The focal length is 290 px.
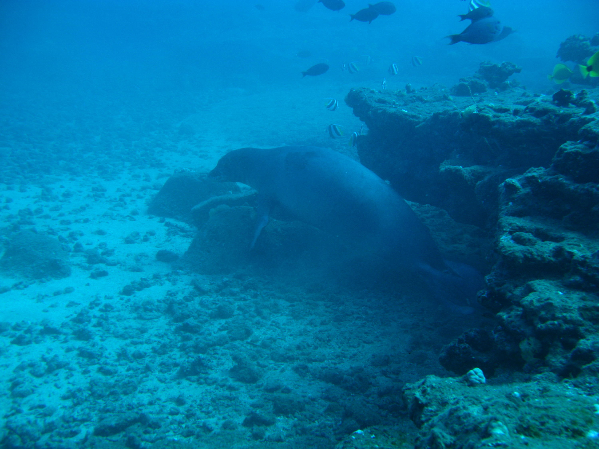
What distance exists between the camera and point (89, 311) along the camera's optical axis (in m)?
4.66

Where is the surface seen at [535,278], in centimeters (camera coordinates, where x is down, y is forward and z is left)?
(39, 212, -172)

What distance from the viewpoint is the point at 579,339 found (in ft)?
5.14

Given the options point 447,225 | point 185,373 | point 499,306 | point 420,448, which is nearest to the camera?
point 420,448

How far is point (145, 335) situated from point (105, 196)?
21.8 feet

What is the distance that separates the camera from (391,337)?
351 centimetres

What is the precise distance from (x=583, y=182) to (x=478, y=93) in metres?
5.93

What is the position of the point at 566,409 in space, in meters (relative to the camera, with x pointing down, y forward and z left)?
(0.77, 1.22, -1.12)

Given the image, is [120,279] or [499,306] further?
[120,279]

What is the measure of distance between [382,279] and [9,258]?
710 cm

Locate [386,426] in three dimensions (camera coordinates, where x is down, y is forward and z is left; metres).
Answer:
(1.41, 2.03, -0.61)

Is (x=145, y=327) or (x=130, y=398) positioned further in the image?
(x=145, y=327)

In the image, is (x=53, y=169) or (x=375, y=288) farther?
(x=53, y=169)

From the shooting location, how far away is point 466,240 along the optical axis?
15.6ft

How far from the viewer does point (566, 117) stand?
11.4 feet

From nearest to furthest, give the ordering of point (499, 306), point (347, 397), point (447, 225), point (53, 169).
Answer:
1. point (499, 306)
2. point (347, 397)
3. point (447, 225)
4. point (53, 169)

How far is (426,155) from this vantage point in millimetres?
5477

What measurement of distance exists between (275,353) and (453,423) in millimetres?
2576

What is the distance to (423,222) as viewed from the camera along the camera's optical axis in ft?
18.3

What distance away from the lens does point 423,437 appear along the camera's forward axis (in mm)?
1352

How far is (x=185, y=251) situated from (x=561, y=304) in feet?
19.8

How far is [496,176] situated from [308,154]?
109 inches

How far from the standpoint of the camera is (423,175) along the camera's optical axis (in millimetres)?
5383
